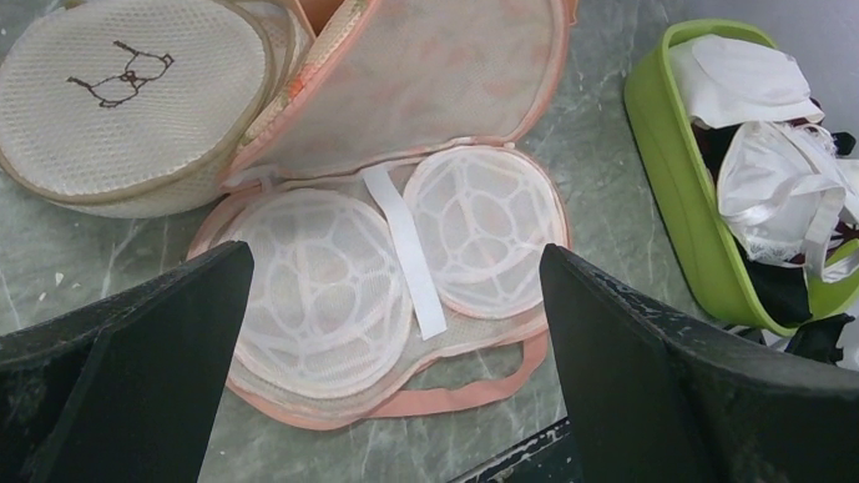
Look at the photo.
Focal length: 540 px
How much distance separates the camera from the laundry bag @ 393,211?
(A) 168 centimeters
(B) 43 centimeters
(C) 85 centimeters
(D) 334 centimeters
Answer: B
